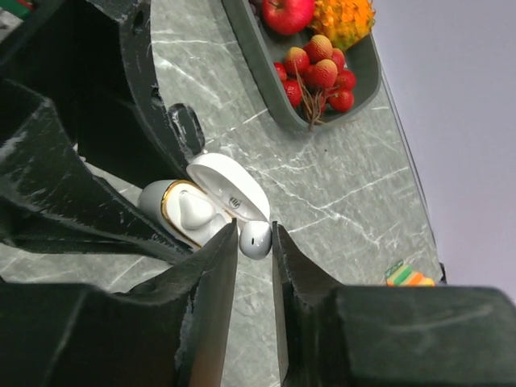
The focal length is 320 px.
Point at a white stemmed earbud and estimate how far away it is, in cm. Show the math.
Position in the image: (256, 233)
Edges: (255, 221), (255, 259)
Span in pixels = 259 - 221 = 38 px
Physical span ≈ 1.7 cm
Depth = focal length * physical span / span in pixels = 320 * 1.7 / 38 = 14.3 cm
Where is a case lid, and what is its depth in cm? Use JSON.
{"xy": [224, 181], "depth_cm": 14.4}
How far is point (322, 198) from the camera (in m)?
0.56
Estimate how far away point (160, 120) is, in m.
0.13
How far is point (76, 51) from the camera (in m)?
0.10
